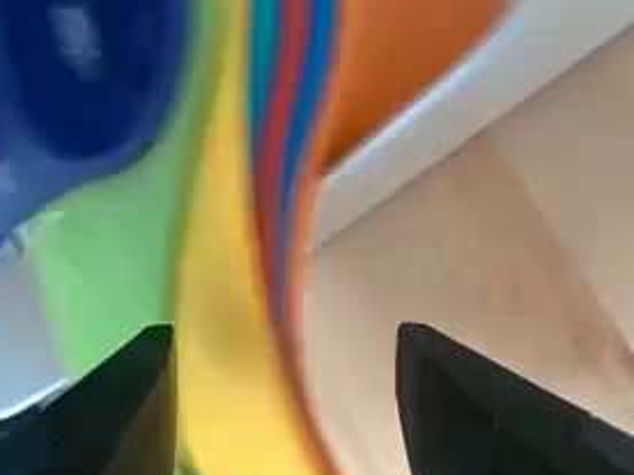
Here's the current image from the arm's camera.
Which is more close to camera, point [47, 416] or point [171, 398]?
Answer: point [47, 416]
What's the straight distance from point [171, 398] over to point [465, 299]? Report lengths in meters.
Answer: 0.085
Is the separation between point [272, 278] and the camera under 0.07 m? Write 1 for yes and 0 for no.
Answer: 0
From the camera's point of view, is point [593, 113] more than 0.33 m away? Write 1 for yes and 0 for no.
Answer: 0
